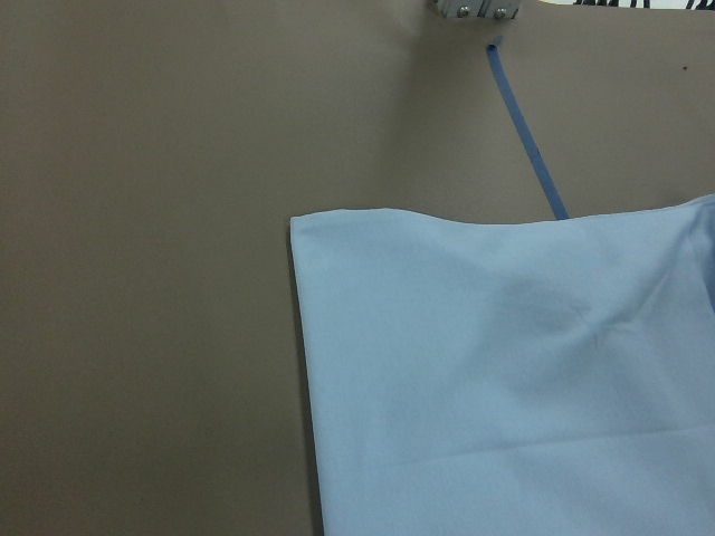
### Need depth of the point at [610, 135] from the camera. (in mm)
388 mm

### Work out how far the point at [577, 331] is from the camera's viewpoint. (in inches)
12 in

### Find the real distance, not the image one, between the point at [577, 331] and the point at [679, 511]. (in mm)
103 mm

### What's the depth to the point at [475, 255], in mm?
311 mm

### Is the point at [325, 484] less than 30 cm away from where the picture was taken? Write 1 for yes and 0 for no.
1

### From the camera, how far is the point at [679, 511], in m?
0.26 m

